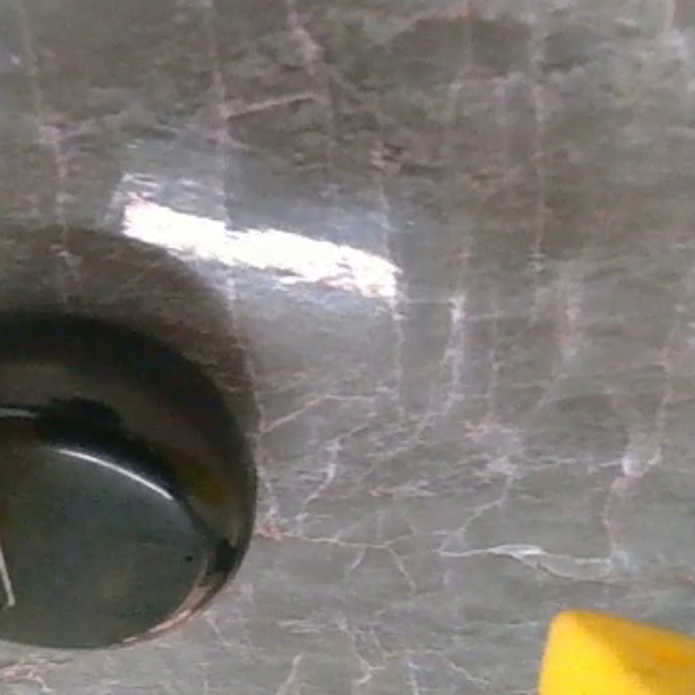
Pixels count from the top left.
To line the gripper up with the charging case at pixel (58, 486), it needs to move 19mm left.
The up/down offset of the charging case at pixel (58, 486) from the tool axis, in the gripper frame, is 17mm up.
The camera depth at the charging case at pixel (58, 486) is 93mm.
